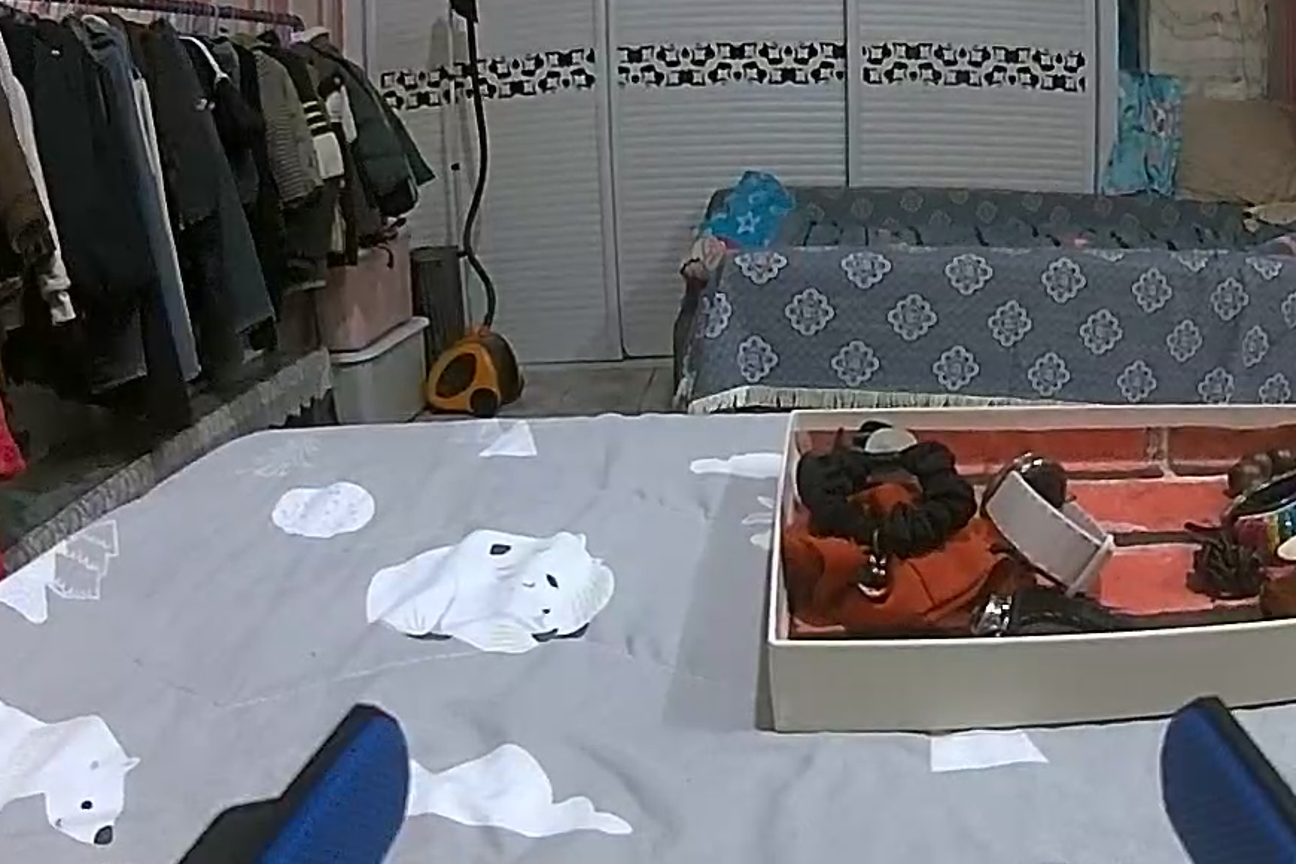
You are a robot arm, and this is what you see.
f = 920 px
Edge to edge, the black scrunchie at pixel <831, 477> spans 6.5 cm.
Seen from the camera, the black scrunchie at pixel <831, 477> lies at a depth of 34.9 cm.
